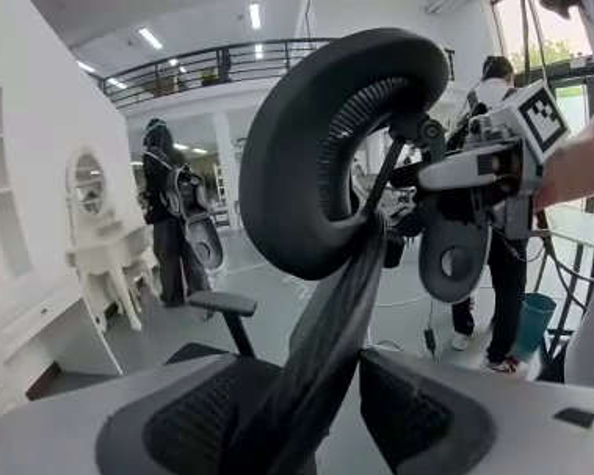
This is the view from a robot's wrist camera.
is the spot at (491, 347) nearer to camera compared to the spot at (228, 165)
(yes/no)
Yes
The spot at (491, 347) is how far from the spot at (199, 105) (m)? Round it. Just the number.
5.1
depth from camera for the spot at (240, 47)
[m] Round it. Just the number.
4.0
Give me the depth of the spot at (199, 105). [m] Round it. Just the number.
3.9
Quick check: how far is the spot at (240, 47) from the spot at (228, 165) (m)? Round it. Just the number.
2.5
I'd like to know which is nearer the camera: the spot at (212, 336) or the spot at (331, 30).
spot at (212, 336)
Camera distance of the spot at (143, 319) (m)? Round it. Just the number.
1.8
